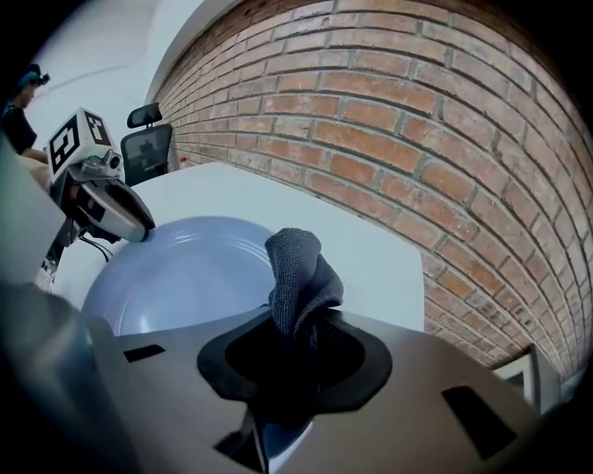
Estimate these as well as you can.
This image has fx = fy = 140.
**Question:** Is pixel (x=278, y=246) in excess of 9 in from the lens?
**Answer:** No.

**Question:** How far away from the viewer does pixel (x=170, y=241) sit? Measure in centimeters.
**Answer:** 14.9

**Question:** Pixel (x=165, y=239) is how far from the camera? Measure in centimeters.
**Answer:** 14.5

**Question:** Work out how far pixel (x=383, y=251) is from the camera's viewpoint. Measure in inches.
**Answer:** 9.4

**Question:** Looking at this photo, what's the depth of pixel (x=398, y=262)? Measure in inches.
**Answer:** 8.7

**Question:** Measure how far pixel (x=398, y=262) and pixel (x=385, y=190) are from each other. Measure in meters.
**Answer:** 0.146

